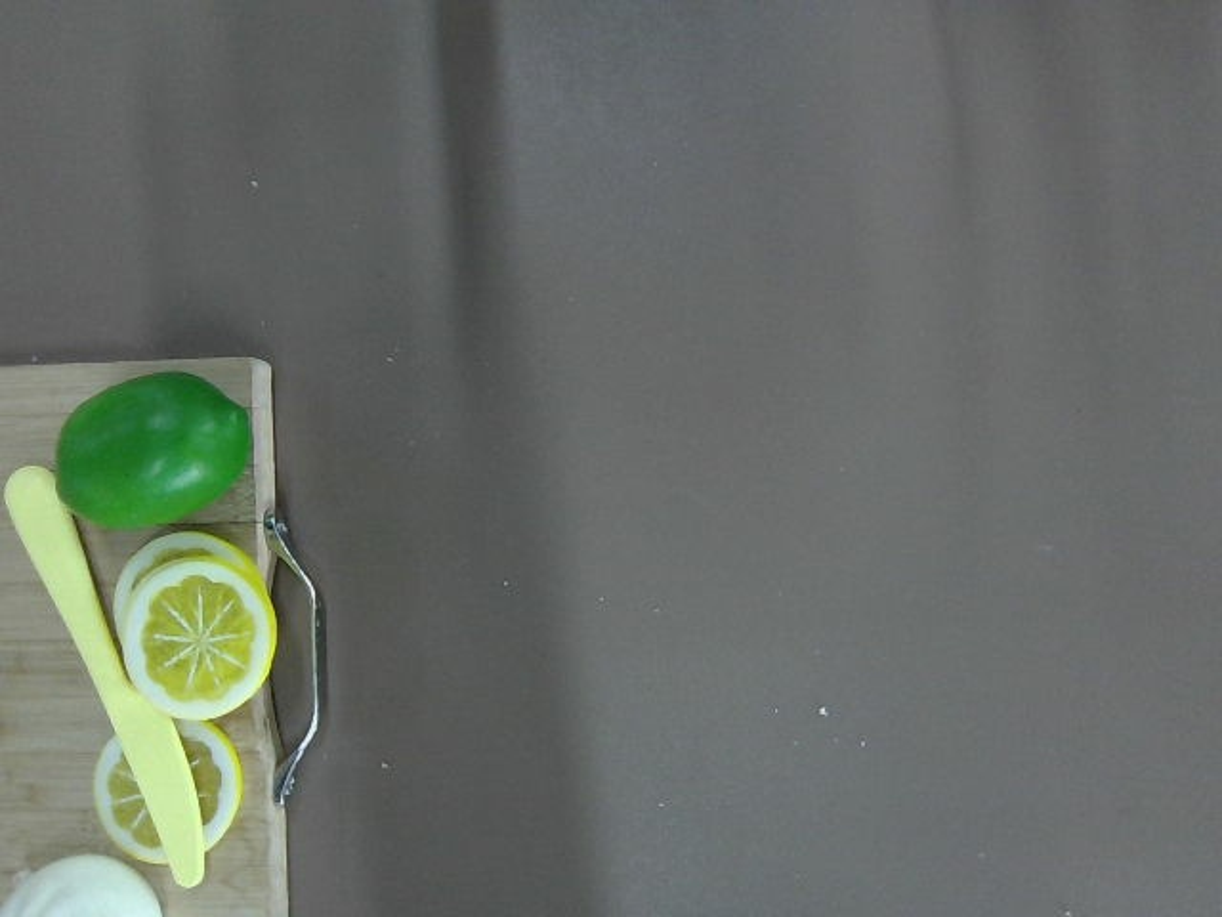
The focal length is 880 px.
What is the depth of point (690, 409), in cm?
35.2
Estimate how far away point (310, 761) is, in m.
0.358
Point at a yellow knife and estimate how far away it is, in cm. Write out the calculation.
Pixel: (44, 524)
Edges: (23, 469), (203, 865)
Span in the image = √((203 − 23)² + (865 − 469)²) = 435 px
Real span ≈ 16.8 cm
Depth = focal length × real span ÷ span in the image = 880 × 16.8 ÷ 435 = 34.0 cm
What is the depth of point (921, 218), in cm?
34.8
